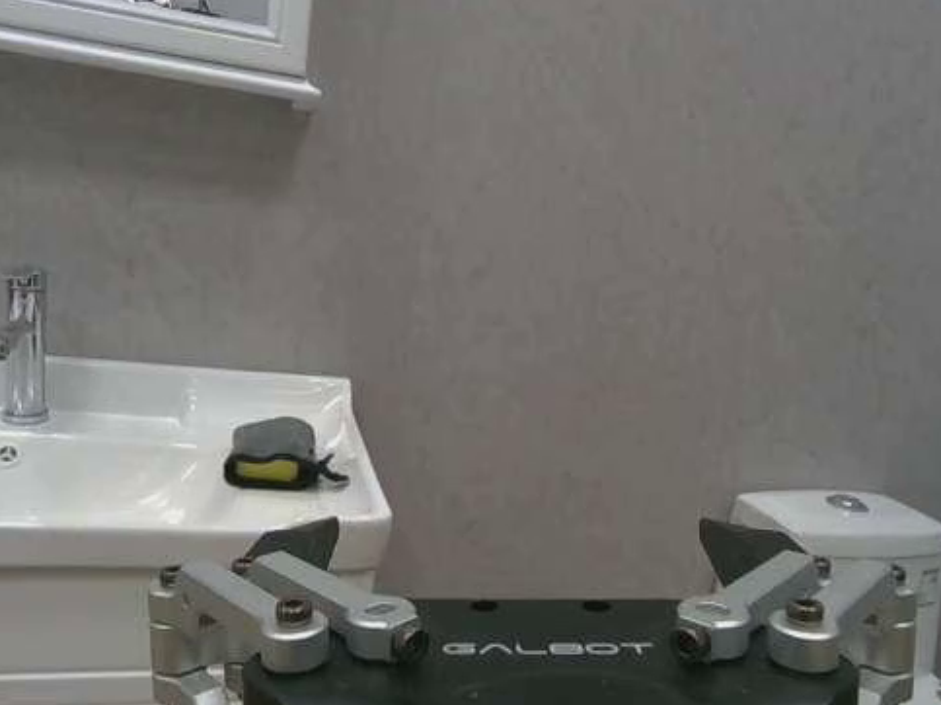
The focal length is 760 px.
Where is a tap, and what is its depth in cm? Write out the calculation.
Pixel: (18, 343)
Edges: (14, 269), (16, 423)
Size in pixels = sqrt((16 - 14)^2 + (423 - 269)^2) = 154 px
True size ≈ 19.2 cm
Distance = focal length * true size / size in pixels = 760 * 19.2 / 154 = 94.8 cm
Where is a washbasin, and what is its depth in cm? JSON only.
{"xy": [113, 483], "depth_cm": 91.6}
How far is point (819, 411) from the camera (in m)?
1.350
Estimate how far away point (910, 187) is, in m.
1.319
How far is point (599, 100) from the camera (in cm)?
114.4
